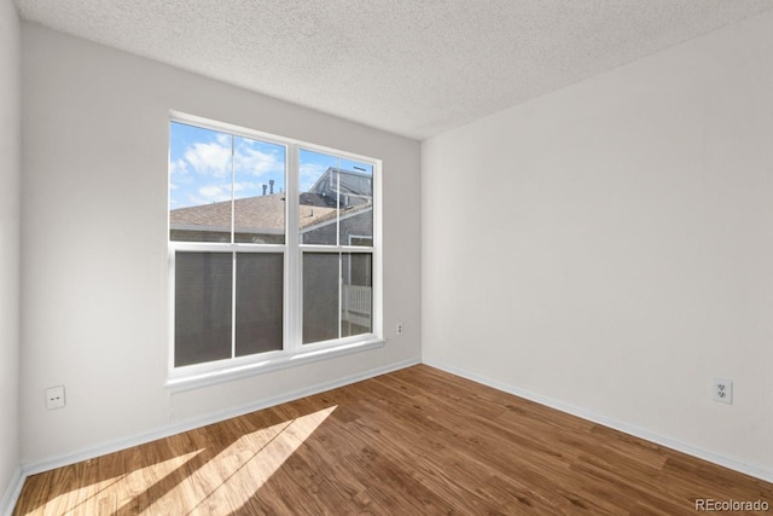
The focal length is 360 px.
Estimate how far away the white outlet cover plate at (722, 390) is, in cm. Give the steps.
Edges: (723, 380), (723, 403)
Physical size ≈ 13.7 cm
Apparent size = 403 - 380 = 23 px
Depth = focal length · physical size / apparent size = 360 · 13.7 / 23 = 214.4 cm
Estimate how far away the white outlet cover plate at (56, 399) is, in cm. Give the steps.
Edges: (55, 386), (55, 409)
Physical size ≈ 13.4 cm
Apparent size = 409 - 386 = 23 px
Depth = focal length · physical size / apparent size = 360 · 13.4 / 23 = 209.7 cm
